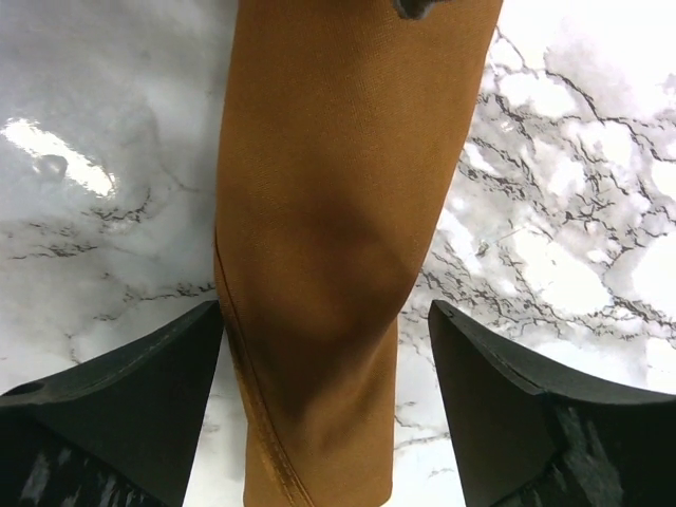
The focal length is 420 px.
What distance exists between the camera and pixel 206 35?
0.122 meters

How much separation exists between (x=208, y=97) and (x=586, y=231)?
168 millimetres

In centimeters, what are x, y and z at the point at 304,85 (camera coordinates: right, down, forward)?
(-1.0, -4.5, 10.9)

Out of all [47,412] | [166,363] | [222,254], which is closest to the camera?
[47,412]

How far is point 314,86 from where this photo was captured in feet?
0.357

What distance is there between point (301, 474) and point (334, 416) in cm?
2.3

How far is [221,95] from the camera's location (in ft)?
0.422

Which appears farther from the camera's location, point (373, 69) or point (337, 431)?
point (337, 431)

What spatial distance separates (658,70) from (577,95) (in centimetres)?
3.8

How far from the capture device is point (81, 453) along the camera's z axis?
0.069m

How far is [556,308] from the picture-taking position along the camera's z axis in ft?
0.654

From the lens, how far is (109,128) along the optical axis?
12.4 centimetres

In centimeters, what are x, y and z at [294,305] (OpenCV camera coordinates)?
(-1.4, 1.5, 12.5)

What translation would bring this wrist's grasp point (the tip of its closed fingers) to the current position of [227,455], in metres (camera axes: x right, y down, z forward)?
(-0.044, 0.068, 0.031)

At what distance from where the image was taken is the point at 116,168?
12.8 centimetres

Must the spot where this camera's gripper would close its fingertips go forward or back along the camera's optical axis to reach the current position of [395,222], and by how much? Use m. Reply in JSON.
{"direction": "back", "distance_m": 0.024}

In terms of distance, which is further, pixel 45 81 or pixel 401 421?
pixel 401 421

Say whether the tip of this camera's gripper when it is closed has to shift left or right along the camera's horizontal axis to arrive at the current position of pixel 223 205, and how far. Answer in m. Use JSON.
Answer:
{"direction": "left", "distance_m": 0.028}

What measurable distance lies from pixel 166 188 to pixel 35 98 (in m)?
0.042

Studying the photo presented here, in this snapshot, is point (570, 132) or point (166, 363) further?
point (570, 132)

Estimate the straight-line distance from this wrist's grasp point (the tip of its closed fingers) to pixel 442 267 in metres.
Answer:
0.056

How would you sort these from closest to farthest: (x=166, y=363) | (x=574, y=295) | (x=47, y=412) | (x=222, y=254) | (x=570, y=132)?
(x=47, y=412), (x=166, y=363), (x=222, y=254), (x=570, y=132), (x=574, y=295)

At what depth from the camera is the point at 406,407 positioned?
197 mm

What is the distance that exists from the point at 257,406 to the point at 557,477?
94 mm

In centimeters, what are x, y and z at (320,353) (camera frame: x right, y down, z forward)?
(-0.6, 3.0, 13.0)

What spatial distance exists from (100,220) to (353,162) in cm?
8.4

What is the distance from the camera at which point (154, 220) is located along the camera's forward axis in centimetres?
13.7
